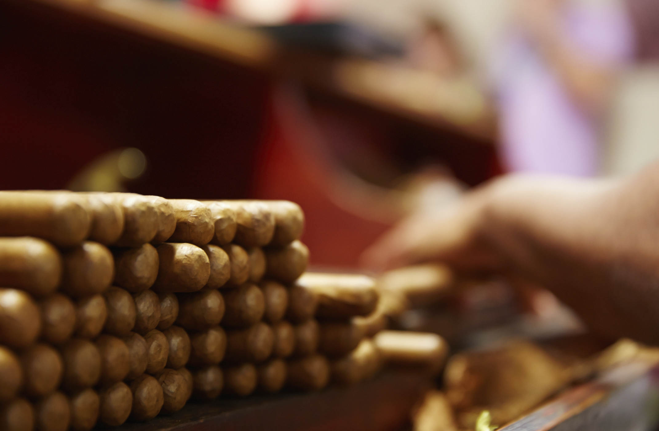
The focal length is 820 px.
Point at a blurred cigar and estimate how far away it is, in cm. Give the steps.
Pixel: (87, 269)
Endpoints: (68, 294), (104, 245)
Size in the image = sqrt((104 - 68)^2 + (294 - 245)^2) = 61 px
Actual size ≈ 2.1 cm
Distance from the camera = focal length * actual size / size in the image = 820 * 2.1 / 61 = 28.2 cm
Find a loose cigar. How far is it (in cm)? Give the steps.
Pixel: (341, 294)
Endpoints: (296, 283), (377, 301)
Size in the image = sqrt((377 - 296)^2 + (301 - 283)^2) = 83 px
Actual size ≈ 4.0 cm
Distance from the camera = focal length * actual size / size in the image = 820 * 4.0 / 83 = 39.5 cm
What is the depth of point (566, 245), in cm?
46.8
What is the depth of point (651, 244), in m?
0.409
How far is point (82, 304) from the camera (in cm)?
28.9
